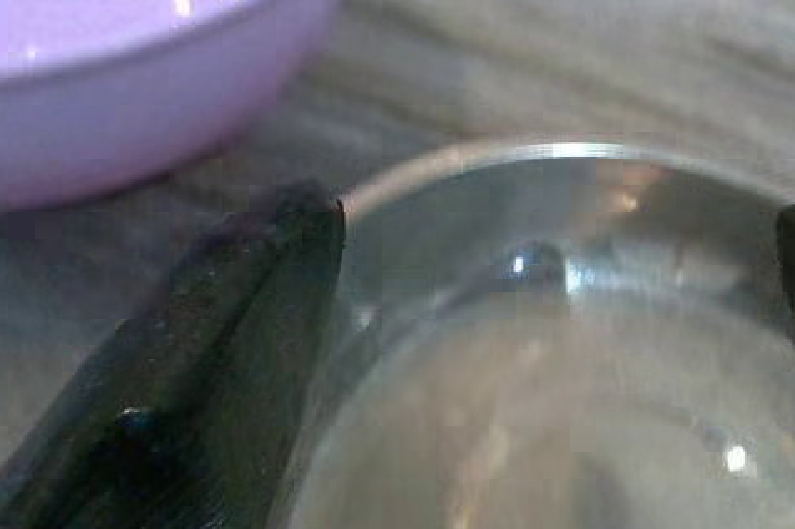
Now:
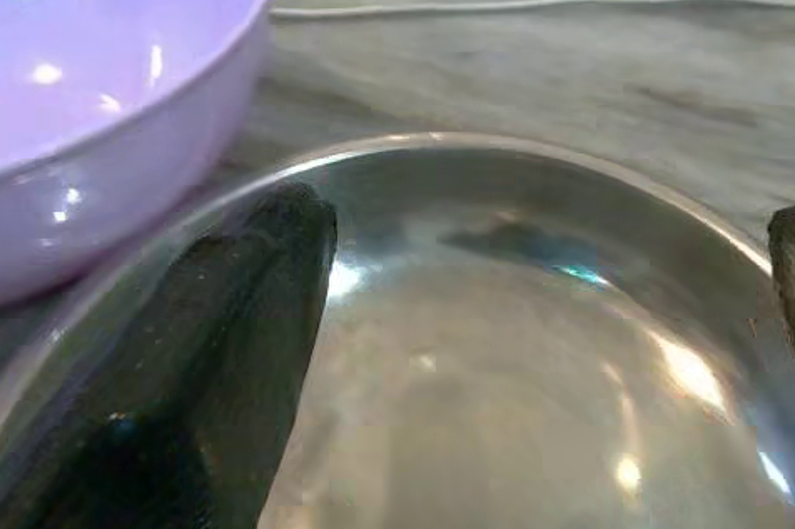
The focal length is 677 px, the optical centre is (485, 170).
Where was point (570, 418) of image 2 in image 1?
[616, 370]
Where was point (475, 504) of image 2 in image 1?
[513, 443]
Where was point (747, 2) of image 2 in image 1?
out of view
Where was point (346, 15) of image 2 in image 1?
out of view
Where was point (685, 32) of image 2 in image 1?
out of view
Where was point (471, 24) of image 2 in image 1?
out of view
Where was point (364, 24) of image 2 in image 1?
out of view
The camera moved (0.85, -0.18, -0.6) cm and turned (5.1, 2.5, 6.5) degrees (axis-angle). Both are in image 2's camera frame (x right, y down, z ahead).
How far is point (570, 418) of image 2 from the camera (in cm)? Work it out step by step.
Same point in image 1: (616, 370)
Lens distortion: small
With the camera's turn undone = (616, 370) rotated by (-5.1, -2.5, -6.5) degrees = (615, 420)
Disparity in x = 615 - 570 = 45 px
Pixels from centre = 615 - 485 = 130 px
Depth = (focal length * move right - pixels from centre * move ahead) / disparity = (677 * 0.85 - 130 * (-0.6)) / 45 = (575.45 - (-78)) / 45 = 653.45 / 45 = 14.5 cm
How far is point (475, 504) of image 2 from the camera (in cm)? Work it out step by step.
Same point in image 1: (513, 443)
Lens distortion: small
With the camera's turn undone = (513, 443) rotated by (-5.1, -2.5, -6.5) degrees = (519, 512)
Disparity in x = 519 - 475 = 44 px
Pixels from centre = 519 - 485 = 34 px
Depth = (focal length * move right - pixels from centre * move ahead) / disparity = (677 * 0.85 - 34 * (-0.6)) / 44 = (575.45 - (-20.4)) / 44 = 595.85 / 44 = 13.5 cm
